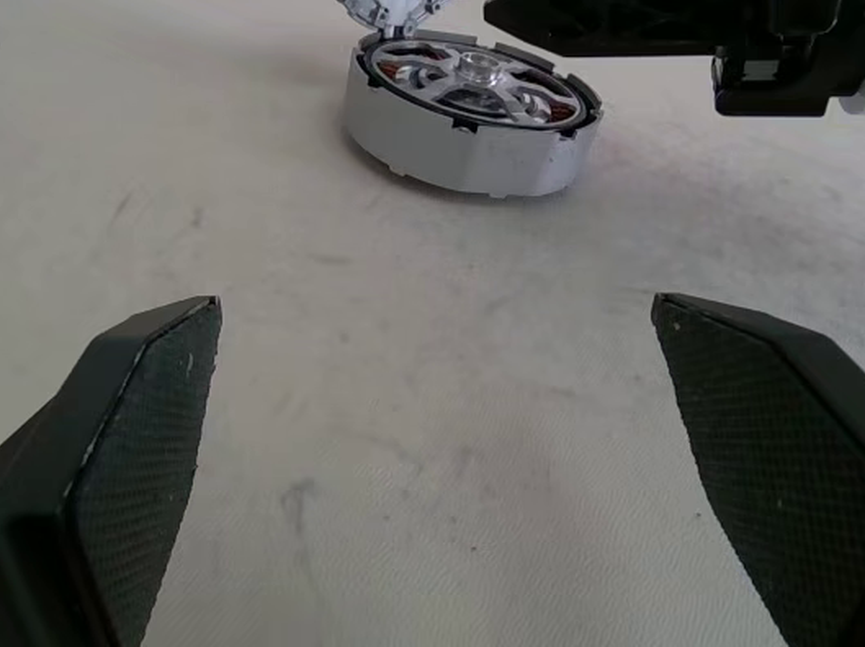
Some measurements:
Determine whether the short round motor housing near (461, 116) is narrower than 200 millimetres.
yes

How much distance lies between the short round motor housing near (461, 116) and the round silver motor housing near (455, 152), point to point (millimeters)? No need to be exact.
12 millimetres

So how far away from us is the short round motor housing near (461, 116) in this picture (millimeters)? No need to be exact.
209 millimetres

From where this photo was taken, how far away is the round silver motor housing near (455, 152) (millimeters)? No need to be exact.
213 millimetres

